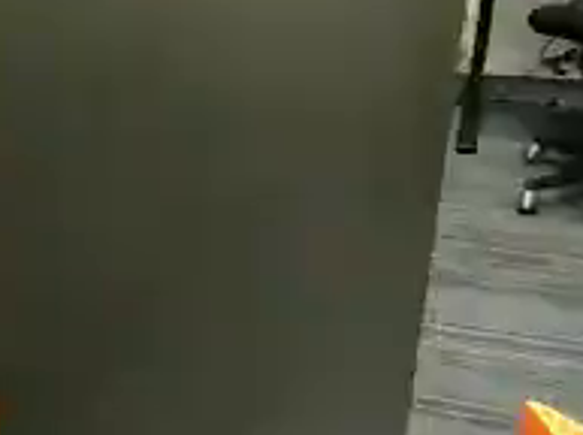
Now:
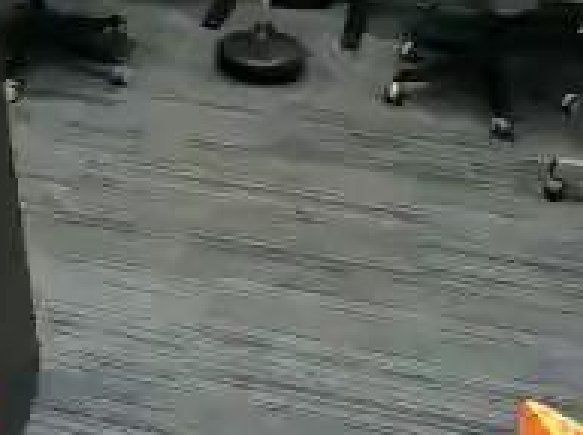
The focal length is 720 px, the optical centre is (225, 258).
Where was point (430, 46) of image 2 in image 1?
[560, 148]
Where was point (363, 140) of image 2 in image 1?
[499, 259]
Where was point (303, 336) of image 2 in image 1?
out of view
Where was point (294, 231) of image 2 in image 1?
[439, 374]
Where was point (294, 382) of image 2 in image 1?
out of view
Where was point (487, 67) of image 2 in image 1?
out of view
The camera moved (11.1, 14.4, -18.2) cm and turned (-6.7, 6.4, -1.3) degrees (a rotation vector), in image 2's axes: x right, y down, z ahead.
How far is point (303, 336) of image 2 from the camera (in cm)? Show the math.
In image 1: out of view, so can't triangulate
Estimated depth ≈ 151.7 cm
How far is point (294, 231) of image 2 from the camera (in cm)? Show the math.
In image 1: (439, 374)
Lens distortion: small
Without the rotation = (439, 374) rotated by (6.7, -6.4, 1.3) degrees = (350, 291)
Parallax in y = 291 - 231 = 60 px
Pixels from centre = 291 - 258 = 33 px
Depth = (focal length · move down - pixels from centre · move ahead) / parallax = (720 · 14.4 - 33 · (-18.2)) / 60 = (10368 - (-600.6)) / 60 = 10968.6 / 60 = 182.8 cm
